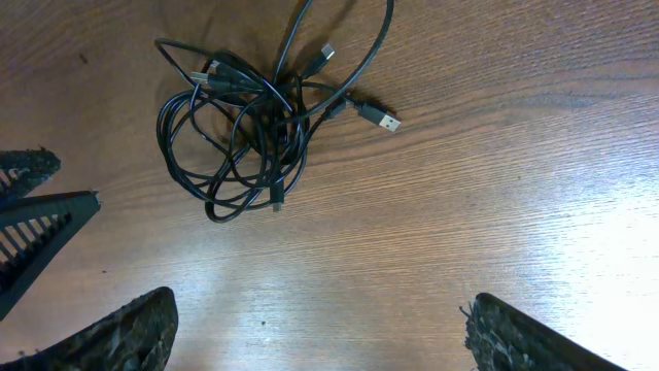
- Does the camera see the spot at (83, 267) from a shorter distance than the spot at (168, 307)?
= Nope
- please estimate depth for the spot at (158, 332)
I need it in cm. Just the number.
= 8.4
- Report the point-to-point distance between the spot at (83, 267) and the spot at (168, 307). I need it in cm. Just the number.
= 43.9
- Where along the depth axis is the spot at (348, 345), counting from the camera (cm)? Just the number.
= 33.3
- please estimate depth for the spot at (316, 273)
I need it in cm. Just the number.
= 31.4
- How far is the spot at (316, 273) from the spot at (158, 332) (cm)? Just the number.
= 23.7
- Depth estimate for the spot at (402, 348), please. I need it in cm. Just the number.
= 31.4
- Depth of the spot at (61, 72) from the viewer (cm)? Just the number.
= 32.6
